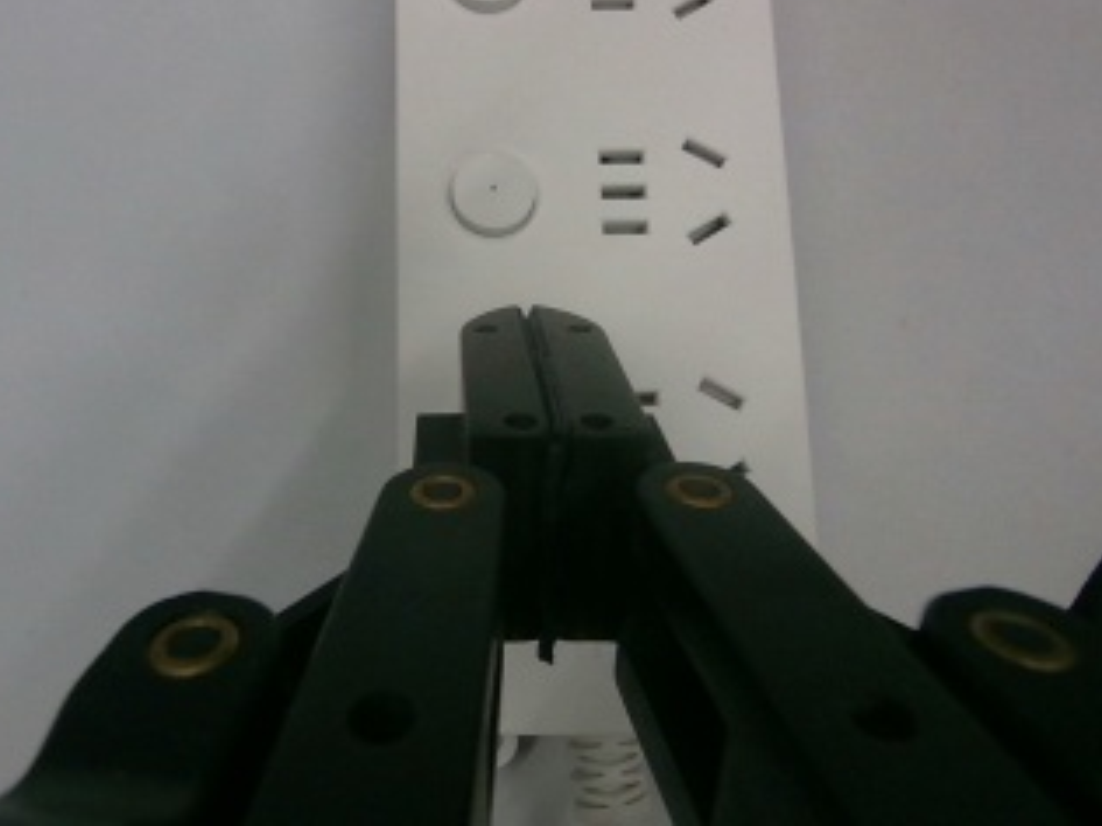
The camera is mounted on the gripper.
Prompt: Can you estimate how wide the round button at (495, 187) actually is in centimeters?
Response: 1.4cm.

